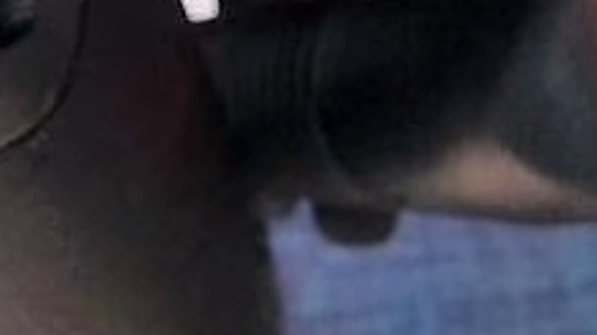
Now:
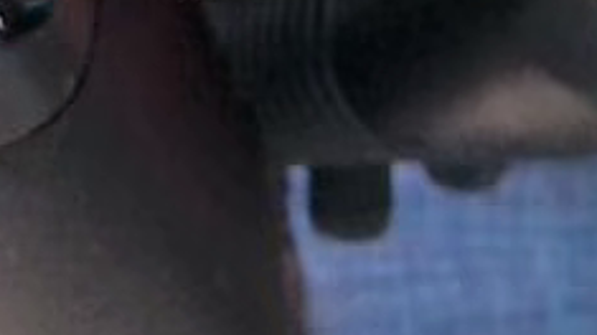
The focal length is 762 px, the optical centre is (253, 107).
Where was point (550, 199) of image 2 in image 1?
hidden
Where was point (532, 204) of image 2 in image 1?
hidden
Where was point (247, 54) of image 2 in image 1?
moved
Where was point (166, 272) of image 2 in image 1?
on the gripper
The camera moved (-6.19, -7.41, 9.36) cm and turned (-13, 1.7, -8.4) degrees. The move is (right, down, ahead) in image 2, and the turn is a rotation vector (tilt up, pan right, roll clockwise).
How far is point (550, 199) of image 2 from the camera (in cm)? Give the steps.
Match in image 1: hidden, so can't triangulate
Estimated depth ~ 29.1 cm
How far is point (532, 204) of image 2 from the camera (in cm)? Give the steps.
Match in image 1: hidden, so can't triangulate
Estimated depth ~ 28.2 cm
